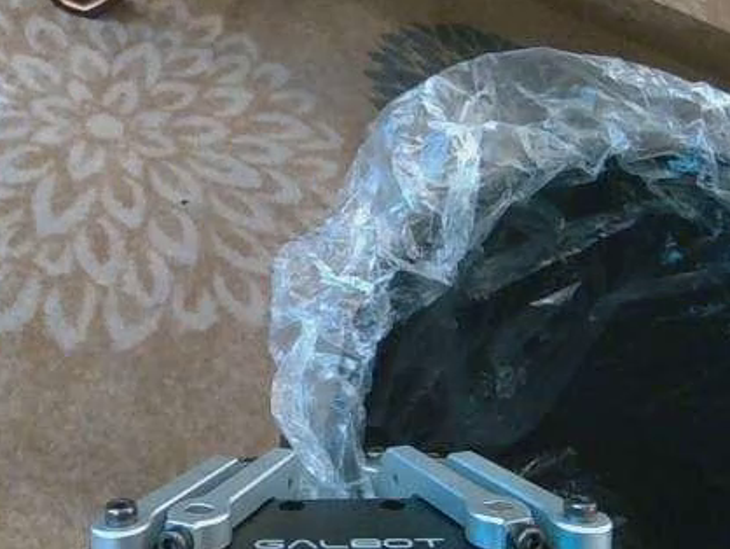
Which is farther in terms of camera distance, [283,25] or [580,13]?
[580,13]

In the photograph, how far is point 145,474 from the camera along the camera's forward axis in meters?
0.423

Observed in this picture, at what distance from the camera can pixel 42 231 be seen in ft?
1.631

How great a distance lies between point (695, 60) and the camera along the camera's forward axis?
1.192 meters

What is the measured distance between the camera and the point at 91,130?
0.577 metres

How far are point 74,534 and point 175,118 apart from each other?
38.3 cm

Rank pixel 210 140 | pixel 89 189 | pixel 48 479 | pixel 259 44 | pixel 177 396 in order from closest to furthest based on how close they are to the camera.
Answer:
1. pixel 48 479
2. pixel 177 396
3. pixel 89 189
4. pixel 210 140
5. pixel 259 44

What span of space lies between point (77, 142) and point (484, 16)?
646mm

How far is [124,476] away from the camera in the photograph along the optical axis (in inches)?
16.42

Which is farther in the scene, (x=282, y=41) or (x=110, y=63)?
(x=282, y=41)

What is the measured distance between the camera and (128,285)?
0.500 m

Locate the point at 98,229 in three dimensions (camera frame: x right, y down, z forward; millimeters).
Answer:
(-208, -35, 519)

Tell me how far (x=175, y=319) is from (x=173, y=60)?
307 millimetres

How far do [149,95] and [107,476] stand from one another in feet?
1.212

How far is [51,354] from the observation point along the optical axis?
1.458 feet

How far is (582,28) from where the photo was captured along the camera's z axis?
109.6 centimetres

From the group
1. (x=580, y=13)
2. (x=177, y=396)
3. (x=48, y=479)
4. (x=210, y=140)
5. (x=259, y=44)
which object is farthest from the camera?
(x=580, y=13)

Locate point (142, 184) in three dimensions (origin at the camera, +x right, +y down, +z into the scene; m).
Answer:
(-0.187, -0.076, 0.563)

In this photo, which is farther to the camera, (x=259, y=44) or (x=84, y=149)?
(x=259, y=44)

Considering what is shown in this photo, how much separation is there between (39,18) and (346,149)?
0.325m

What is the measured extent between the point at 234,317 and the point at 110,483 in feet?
0.520

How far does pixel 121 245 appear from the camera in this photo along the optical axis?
0.519m

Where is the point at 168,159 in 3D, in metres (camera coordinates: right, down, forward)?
(-0.173, -0.101, 0.593)
